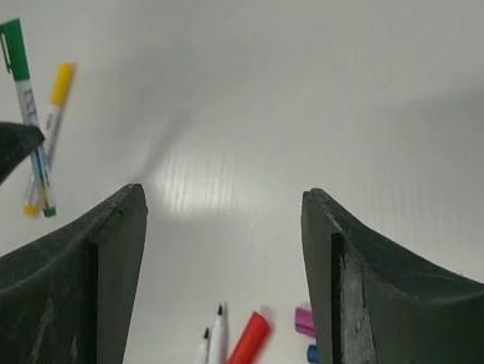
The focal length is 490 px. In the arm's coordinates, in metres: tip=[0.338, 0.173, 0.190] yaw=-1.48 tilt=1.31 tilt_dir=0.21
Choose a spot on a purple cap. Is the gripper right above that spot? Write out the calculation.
Purple cap: pixel (300, 327)
Going straight down, the gripper lands at: (355, 269)
Gap right in the picture: about -0.033 m
Gap up in the picture: about -0.032 m
Picture right, in the arm's axes = (cos(yaw), sin(yaw)) = (cos(-1.48), sin(-1.48)) = (0.091, -0.996)
Picture up, in the arm's axes = (-sin(yaw), cos(yaw)) = (0.996, 0.091)
Move = gap right * picture right + gap up * picture up = -0.033 * (0.091, -0.996) + (-0.032) * (0.996, 0.091) = (-0.035, 0.030) m
Goal = tip + move = (0.338, 0.173) + (-0.035, 0.030) = (0.303, 0.203) m
Length of the move = sqrt((-0.035)^2 + 0.030^2) = 0.046 m
Lined up (within 0.02 m)? 0.046 >= 0.02, so no
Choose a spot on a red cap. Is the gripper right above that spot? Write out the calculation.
Red cap: pixel (256, 333)
Going straight down, the gripper lands at: (355, 269)
Gap right in the picture: about -0.062 m
Gap up in the picture: about -0.035 m
Picture right, in the arm's axes = (cos(yaw), sin(yaw)) = (cos(-1.48), sin(-1.48)) = (0.091, -0.996)
Picture up, in the arm's axes = (-sin(yaw), cos(yaw)) = (0.996, 0.091)
Move = gap right * picture right + gap up * picture up = -0.062 * (0.091, -0.996) + (-0.035) * (0.996, 0.091) = (-0.041, 0.059) m
Goal = tip + move = (0.338, 0.173) + (-0.041, 0.059) = (0.297, 0.232) m
Length of the move = sqrt((-0.041)^2 + 0.059^2) = 0.072 m
Lined up (within 0.02 m)? 0.072 >= 0.02, so no
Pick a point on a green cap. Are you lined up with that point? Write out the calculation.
Green cap: pixel (11, 35)
Going straight down, the gripper lands at: (355, 269)
Gap right in the picture: about -0.182 m
Gap up in the picture: about 0.141 m
Picture right, in the arm's axes = (cos(yaw), sin(yaw)) = (cos(-1.48), sin(-1.48)) = (0.091, -0.996)
Picture up, in the arm's axes = (-sin(yaw), cos(yaw)) = (0.996, 0.091)
Move = gap right * picture right + gap up * picture up = -0.182 * (0.091, -0.996) + 0.141 * (0.996, 0.091) = (0.124, 0.194) m
Goal = tip + move = (0.338, 0.173) + (0.124, 0.194) = (0.462, 0.367) m
Length of the move = sqrt(0.124^2 + 0.194^2) = 0.230 m
Lined up (within 0.02 m)? 0.230 >= 0.02, so no
